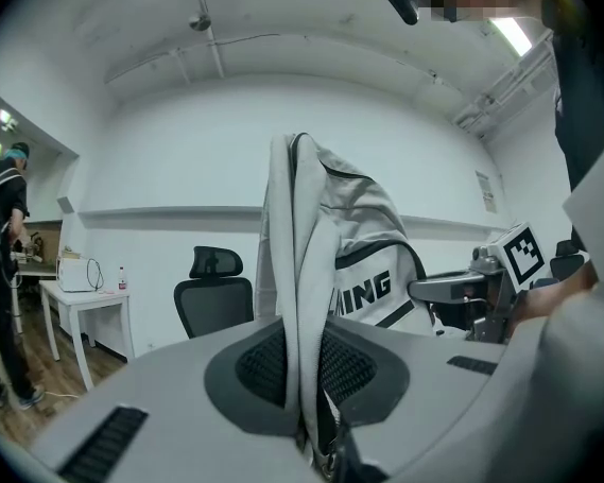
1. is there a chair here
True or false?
True
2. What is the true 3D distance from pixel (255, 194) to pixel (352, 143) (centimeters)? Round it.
Approx. 86 cm
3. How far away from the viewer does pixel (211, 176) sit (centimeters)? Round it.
Approx. 98 cm
